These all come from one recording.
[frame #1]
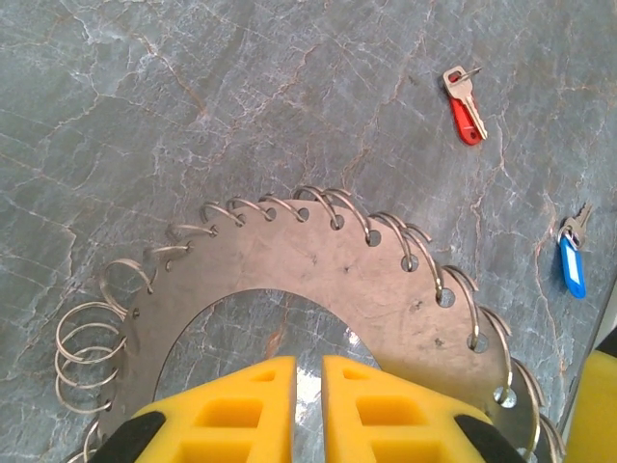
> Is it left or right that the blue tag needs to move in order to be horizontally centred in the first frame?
Left.
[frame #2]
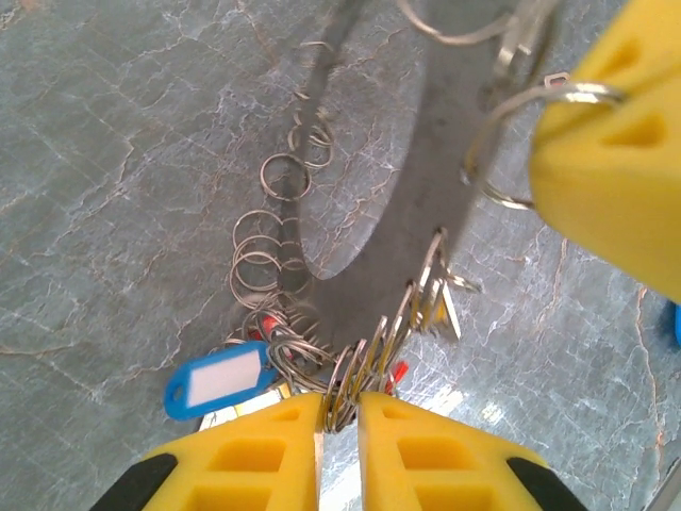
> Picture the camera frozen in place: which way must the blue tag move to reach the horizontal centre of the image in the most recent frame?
Right.
